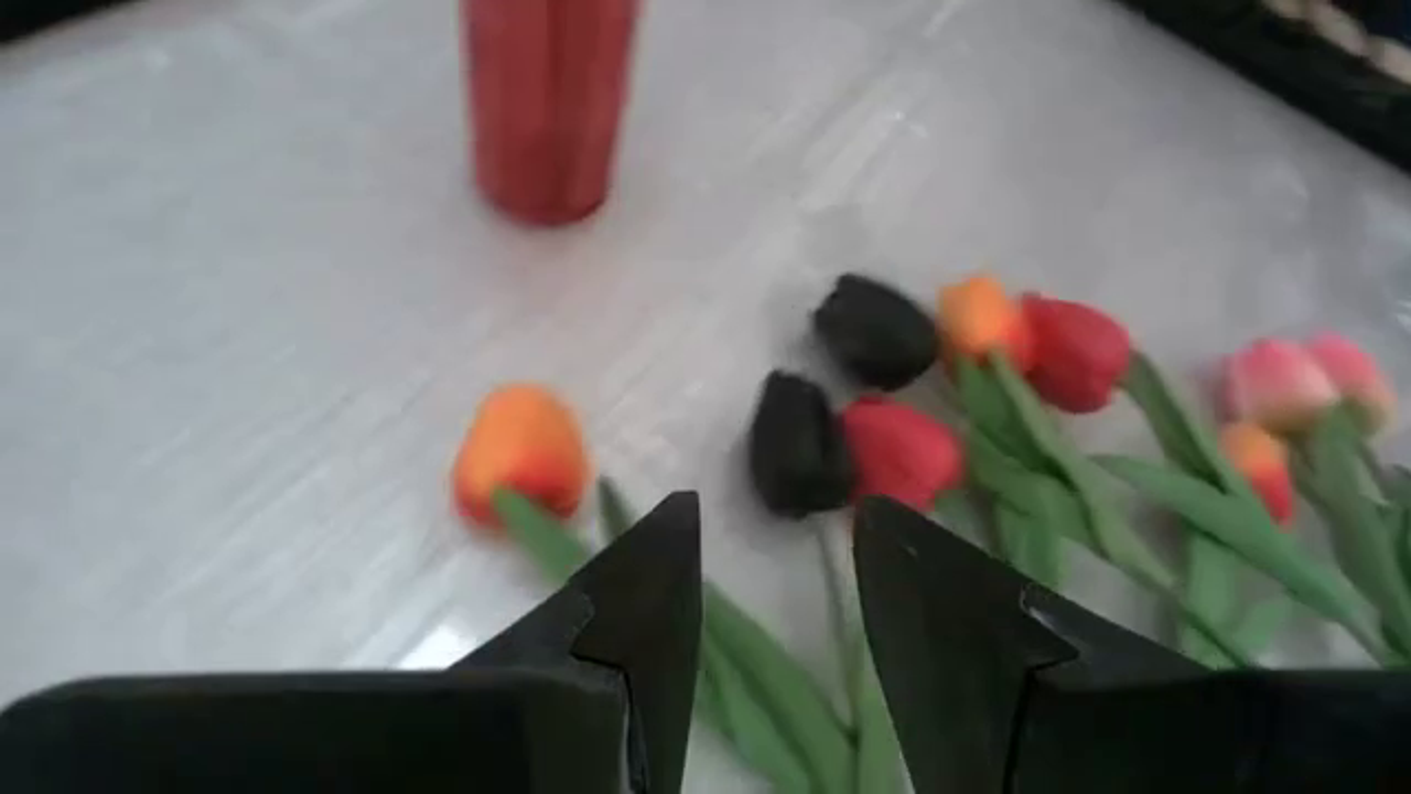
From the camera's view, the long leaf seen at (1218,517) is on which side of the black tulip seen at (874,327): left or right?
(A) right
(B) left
(A) right
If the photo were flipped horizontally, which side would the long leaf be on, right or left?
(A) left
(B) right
(A) left
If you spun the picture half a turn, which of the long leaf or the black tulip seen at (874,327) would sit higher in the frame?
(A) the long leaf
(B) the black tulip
(A) the long leaf
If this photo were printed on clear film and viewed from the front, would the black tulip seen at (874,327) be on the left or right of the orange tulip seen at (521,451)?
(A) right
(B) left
(A) right
